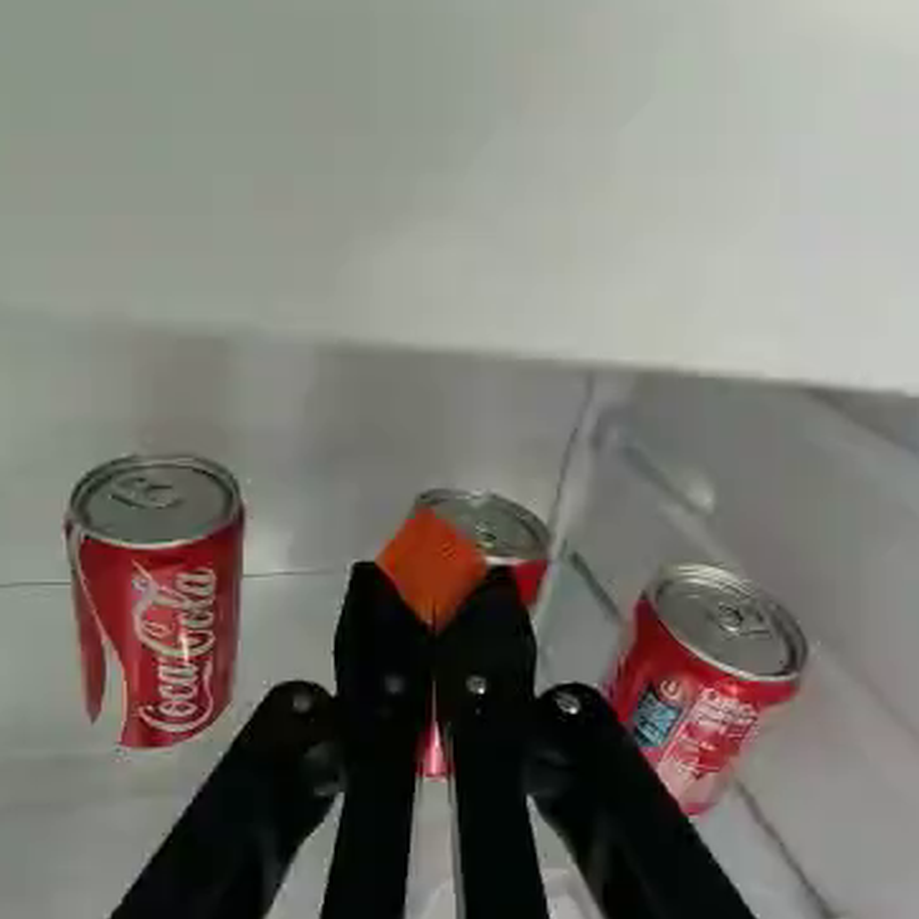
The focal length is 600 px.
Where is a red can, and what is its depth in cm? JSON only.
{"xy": [153, 520], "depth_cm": 19.8}
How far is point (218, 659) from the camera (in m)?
0.230
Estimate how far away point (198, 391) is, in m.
0.286
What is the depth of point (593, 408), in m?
0.355
